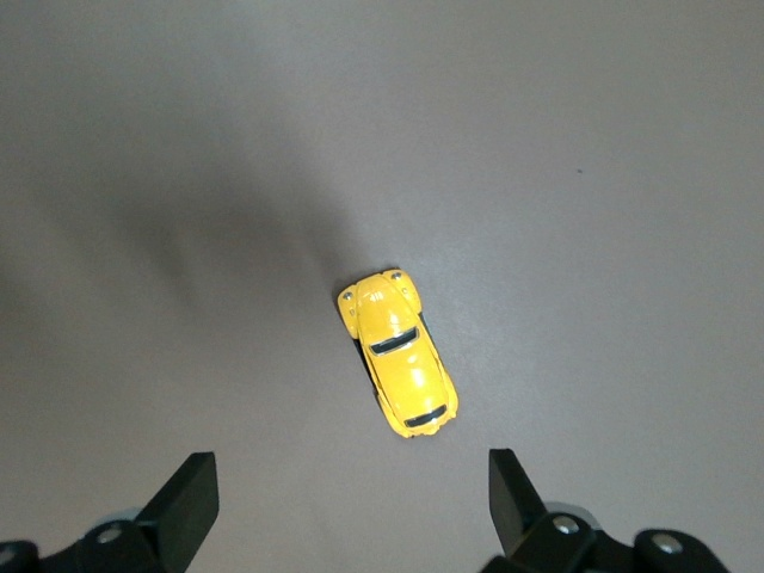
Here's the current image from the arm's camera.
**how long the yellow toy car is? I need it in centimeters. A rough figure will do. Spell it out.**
Ten centimetres.

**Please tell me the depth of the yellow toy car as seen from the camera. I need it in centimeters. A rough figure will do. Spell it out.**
Twenty-six centimetres.

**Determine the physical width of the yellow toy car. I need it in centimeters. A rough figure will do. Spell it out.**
Four centimetres.

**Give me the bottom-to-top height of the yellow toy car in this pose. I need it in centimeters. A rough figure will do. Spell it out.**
Four centimetres.

